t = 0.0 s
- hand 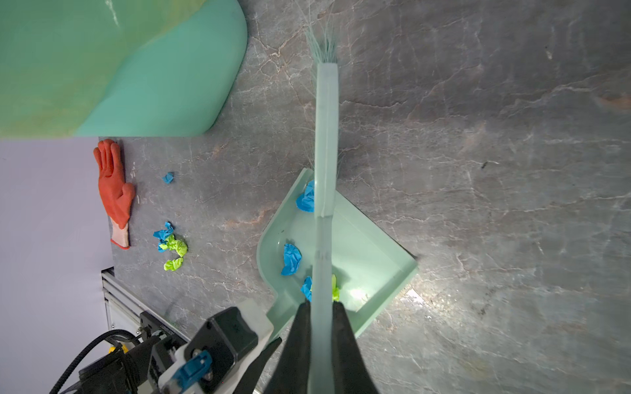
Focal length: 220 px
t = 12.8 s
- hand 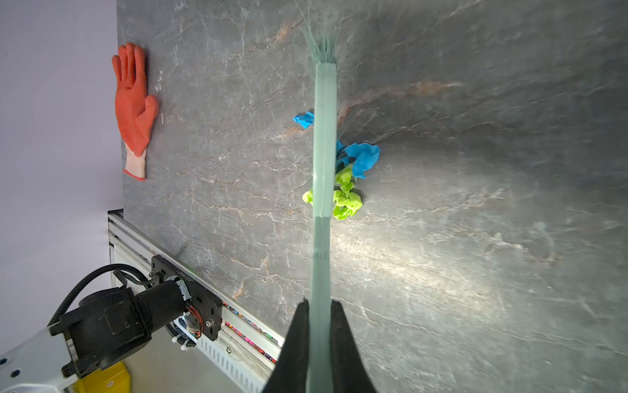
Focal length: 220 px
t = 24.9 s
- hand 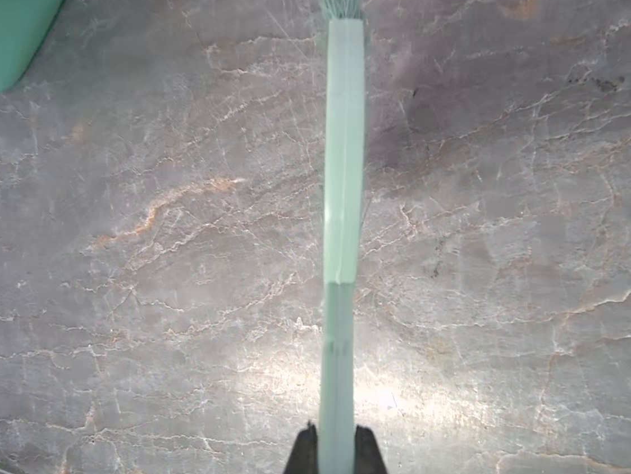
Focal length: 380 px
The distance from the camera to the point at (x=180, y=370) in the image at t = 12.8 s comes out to 44.3cm.
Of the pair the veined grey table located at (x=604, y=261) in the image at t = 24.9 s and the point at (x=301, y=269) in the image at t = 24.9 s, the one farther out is the point at (x=301, y=269) in the image at t = 24.9 s.
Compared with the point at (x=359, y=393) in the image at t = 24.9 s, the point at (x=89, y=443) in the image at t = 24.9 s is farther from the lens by 11.1cm.
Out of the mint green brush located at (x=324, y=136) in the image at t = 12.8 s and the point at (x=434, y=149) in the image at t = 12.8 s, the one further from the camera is the point at (x=434, y=149) in the image at t = 12.8 s.
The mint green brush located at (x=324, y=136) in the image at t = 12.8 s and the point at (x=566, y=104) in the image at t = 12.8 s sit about 17.0cm from each other.
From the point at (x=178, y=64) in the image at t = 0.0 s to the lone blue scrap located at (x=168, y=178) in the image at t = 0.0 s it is 23.1cm.
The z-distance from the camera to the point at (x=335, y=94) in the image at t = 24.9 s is 9.8cm.
